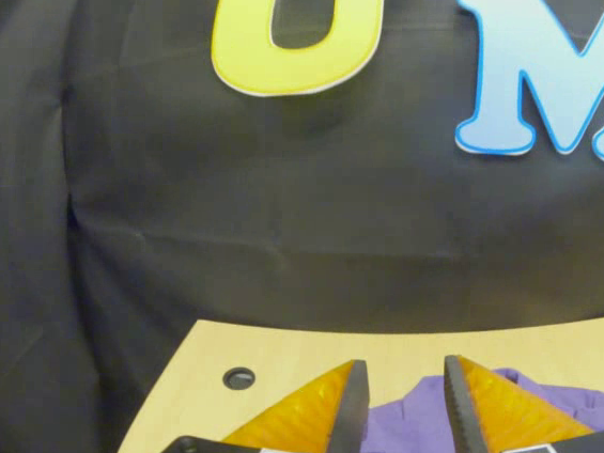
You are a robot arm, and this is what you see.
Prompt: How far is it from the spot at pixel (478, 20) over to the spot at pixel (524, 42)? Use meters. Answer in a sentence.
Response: The direct distance between the spot at pixel (478, 20) and the spot at pixel (524, 42) works out to 0.085 metres.

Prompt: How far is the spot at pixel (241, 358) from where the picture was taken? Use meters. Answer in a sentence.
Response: The spot at pixel (241, 358) has a depth from the camera of 0.646 metres.

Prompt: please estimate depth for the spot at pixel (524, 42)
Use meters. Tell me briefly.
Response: The depth of the spot at pixel (524, 42) is 0.374 metres.

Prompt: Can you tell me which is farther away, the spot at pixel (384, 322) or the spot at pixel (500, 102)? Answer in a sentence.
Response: Between the spot at pixel (384, 322) and the spot at pixel (500, 102), the object deeper in the scene is the spot at pixel (384, 322).

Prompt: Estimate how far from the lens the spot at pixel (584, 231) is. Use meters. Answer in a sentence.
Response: Seen from the camera, the spot at pixel (584, 231) lies at a depth of 0.444 metres.

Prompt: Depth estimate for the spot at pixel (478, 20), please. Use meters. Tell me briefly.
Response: The spot at pixel (478, 20) sits 0.395 metres from the camera.

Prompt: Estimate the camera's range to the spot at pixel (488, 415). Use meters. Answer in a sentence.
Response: The spot at pixel (488, 415) lies at roughly 0.086 metres from the camera.

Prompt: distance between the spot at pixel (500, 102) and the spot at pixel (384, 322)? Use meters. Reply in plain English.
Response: Straight-line distance, the spot at pixel (500, 102) to the spot at pixel (384, 322): 0.508 metres.

